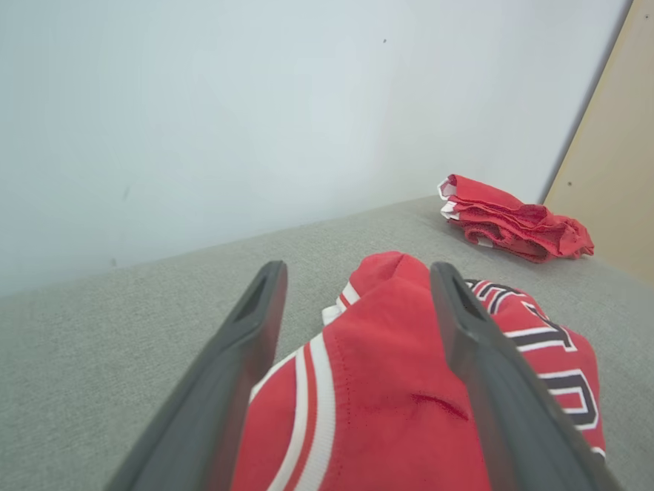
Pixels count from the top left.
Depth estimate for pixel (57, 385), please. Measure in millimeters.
It's about 197 mm away.
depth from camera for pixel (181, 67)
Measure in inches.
The camera is 16.4 in from pixel (181, 67).
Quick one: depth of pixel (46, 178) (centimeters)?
It's 38.7 cm away.
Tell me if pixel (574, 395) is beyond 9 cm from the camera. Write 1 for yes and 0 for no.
1
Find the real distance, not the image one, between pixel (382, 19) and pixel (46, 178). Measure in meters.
Around 0.496 m, point to point.
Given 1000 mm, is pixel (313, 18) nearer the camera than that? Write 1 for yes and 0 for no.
1
